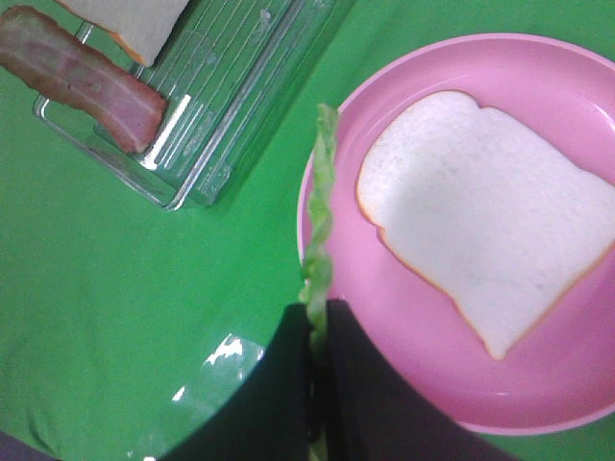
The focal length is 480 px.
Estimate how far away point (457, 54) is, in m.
0.285
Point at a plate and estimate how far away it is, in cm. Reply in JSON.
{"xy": [552, 384], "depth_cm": 25.3}
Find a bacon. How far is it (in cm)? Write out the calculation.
Location: (64, 69)
Opposite edges: (60, 102), (96, 50)
Size in pixels = sqrt((96 - 60)**2 + (102 - 50)**2) = 63 px
Actual size ~ 4.4 cm
Depth = focal length * actual size / size in pixels = 480 * 4.4 / 63 = 33.5 cm
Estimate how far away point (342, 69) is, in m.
0.328
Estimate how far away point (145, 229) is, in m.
0.353
